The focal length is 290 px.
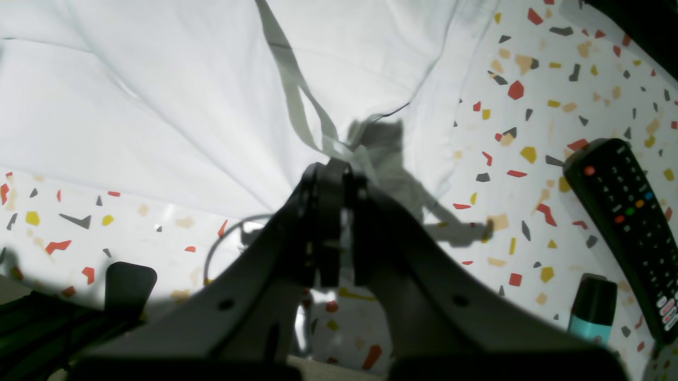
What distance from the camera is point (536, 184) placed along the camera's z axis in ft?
0.739

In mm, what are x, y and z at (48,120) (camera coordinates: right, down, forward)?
(-211, -51, 207)

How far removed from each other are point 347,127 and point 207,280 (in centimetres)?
15.2

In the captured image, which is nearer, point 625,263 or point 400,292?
point 400,292

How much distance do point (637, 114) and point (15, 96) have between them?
1.577 ft

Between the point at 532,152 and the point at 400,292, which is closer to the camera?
the point at 400,292

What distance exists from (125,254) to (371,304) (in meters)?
0.181

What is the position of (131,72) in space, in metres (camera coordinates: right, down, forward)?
(-0.148, -0.084, 0.204)

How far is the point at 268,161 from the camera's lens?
0.207 metres

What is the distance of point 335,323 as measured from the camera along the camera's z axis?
216mm

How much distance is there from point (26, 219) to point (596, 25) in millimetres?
459

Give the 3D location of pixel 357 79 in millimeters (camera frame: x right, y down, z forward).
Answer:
(13, -84, 219)

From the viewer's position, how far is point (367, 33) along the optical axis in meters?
0.219

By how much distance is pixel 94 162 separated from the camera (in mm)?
207

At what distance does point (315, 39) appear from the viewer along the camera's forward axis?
0.713 feet

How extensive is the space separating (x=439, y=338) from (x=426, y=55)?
0.725 feet

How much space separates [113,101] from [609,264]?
395 millimetres

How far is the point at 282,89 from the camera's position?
0.662ft

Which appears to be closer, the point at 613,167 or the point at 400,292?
the point at 400,292

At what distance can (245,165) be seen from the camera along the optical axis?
208mm

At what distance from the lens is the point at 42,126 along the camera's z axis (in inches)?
8.14
